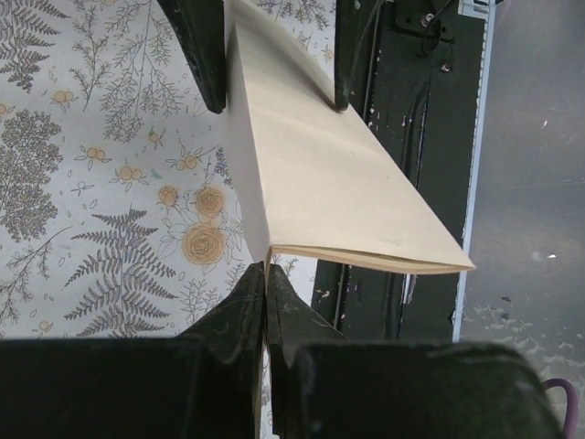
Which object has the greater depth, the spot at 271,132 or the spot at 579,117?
the spot at 579,117
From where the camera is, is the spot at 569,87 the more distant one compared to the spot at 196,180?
yes
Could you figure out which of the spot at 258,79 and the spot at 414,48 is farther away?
the spot at 414,48
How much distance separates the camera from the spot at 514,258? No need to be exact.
43 cm
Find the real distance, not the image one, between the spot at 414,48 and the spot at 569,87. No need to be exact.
19 cm
